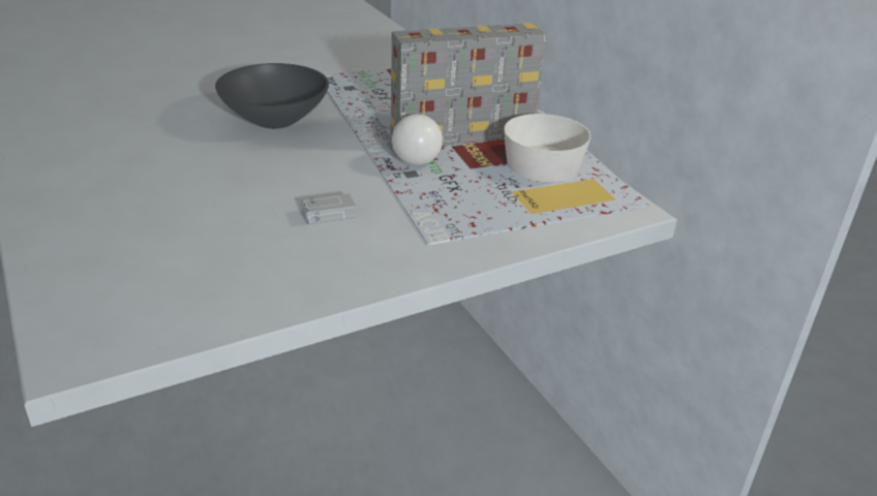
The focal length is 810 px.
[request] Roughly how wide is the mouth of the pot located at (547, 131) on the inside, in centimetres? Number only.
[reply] 10.2
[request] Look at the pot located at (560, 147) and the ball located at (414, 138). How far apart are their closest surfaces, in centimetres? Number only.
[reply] 7.5
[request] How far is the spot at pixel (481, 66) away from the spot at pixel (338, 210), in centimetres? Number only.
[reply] 26.8
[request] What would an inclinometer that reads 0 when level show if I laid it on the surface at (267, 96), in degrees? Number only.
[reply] 42
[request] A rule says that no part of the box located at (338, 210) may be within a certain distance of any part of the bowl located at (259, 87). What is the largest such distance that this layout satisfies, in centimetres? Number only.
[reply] 17.1
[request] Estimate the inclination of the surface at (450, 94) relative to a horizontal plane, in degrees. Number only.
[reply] 90
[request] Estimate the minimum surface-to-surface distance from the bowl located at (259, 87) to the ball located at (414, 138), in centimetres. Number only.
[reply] 11.9
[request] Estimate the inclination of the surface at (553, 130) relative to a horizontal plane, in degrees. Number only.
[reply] 80
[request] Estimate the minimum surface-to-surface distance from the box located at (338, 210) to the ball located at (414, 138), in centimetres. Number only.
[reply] 9.6
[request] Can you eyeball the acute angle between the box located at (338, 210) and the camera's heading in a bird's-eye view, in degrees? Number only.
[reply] 69
